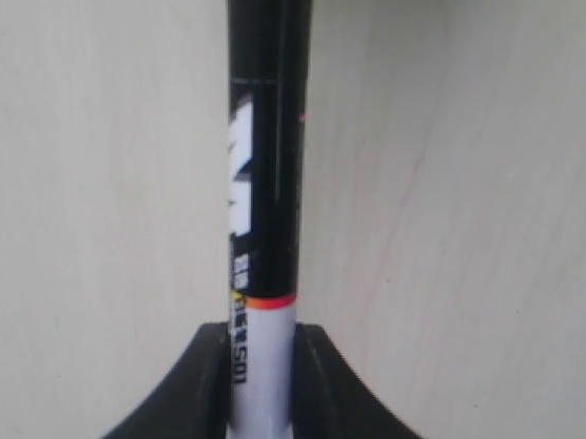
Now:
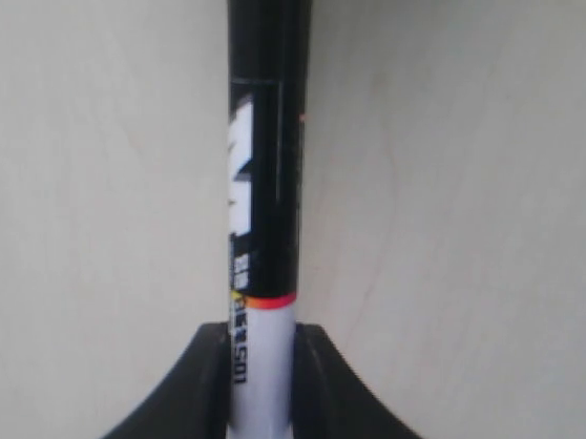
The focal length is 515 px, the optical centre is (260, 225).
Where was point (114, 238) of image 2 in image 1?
[162, 137]
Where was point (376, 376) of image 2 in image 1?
[429, 268]
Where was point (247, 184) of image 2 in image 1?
moved
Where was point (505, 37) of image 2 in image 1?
out of view
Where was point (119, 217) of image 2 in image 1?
[167, 112]
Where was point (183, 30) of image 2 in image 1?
out of view
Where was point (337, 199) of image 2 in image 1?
[389, 64]
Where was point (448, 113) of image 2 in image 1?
out of view
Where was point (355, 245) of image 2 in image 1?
[407, 116]
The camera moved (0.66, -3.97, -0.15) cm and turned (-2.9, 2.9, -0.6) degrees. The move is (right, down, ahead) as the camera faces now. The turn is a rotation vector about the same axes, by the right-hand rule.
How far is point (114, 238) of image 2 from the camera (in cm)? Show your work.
In image 1: (162, 137)
Lens distortion: small
Corrected for the turn = (162, 137) rotated by (2.9, -2.9, 0.6) degrees = (135, 108)
Parallax in y = 108 - 238 = -130 px
Pixels from centre = 108 - 225 = -117 px
Depth = (focal length * move down - pixels from centre * move ahead) / parallax = (515 * (-3.97) - (-117) * (-0.15)) / (-130) = (-2044.55 - 17.55) / (-130) = -2062.1 / (-130) = 15.9 cm
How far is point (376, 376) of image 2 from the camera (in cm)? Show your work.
In image 1: (429, 268)
Lens distortion: small
Corrected for the turn = (429, 268) rotated by (2.9, -2.9, 0.6) degrees = (400, 243)
Parallax in y = 243 - 376 = -133 px
Pixels from centre = 243 - 225 = 18 px
Depth = (focal length * move down - pixels from centre * move ahead) / parallax = (515 * (-3.97) - 18 * (-0.15)) / (-133) = (-2044.55 - (-2.7)) / (-133) = -2041.85 / (-133) = 15.4 cm
